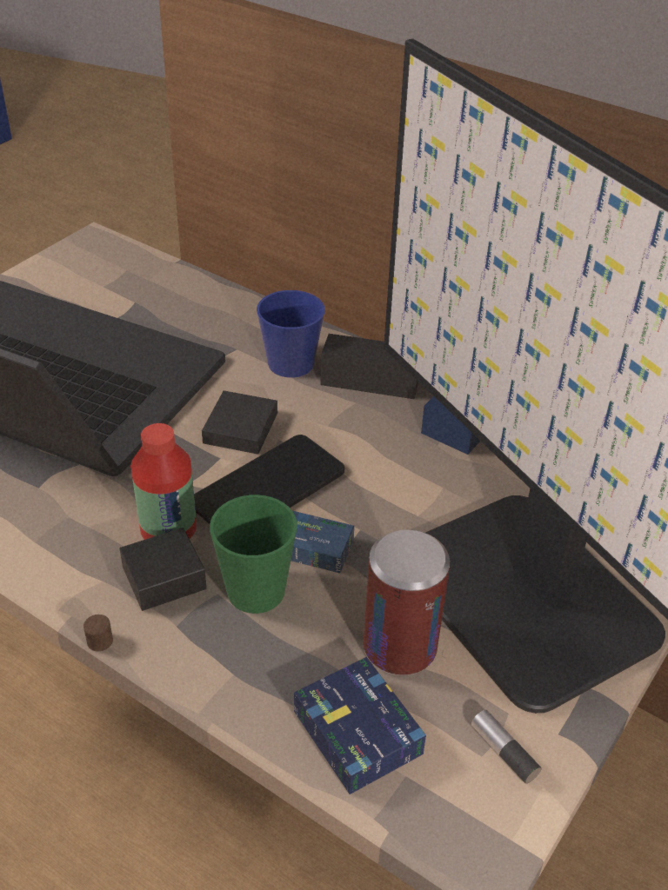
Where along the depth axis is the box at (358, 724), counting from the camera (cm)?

83.9

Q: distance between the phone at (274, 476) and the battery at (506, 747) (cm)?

37.8

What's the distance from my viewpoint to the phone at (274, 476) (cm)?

108.2

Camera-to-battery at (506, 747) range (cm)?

84.1

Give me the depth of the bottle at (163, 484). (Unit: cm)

96.0

